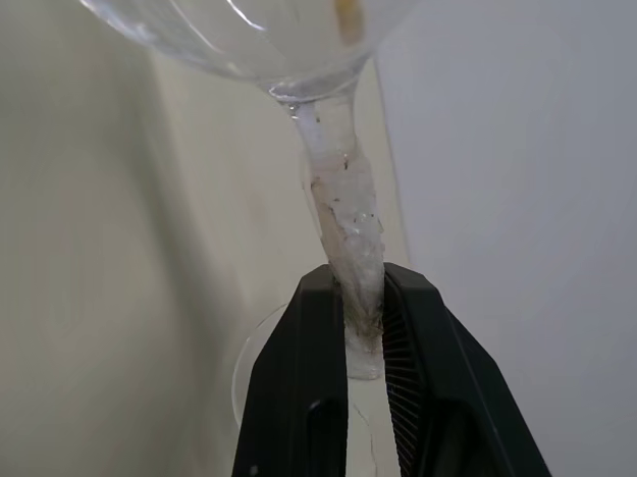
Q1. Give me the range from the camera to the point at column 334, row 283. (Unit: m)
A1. About 0.080 m from the camera.

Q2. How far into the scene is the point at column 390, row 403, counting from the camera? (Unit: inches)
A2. Estimated at 3.1 in.

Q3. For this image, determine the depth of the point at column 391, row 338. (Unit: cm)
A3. Depth: 7.7 cm.

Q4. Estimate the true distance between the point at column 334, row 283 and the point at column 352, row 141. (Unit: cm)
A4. Approximately 2.8 cm.

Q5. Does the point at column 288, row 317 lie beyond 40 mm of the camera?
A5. Yes

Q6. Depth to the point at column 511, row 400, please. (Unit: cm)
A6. Somewhere near 6.2 cm.

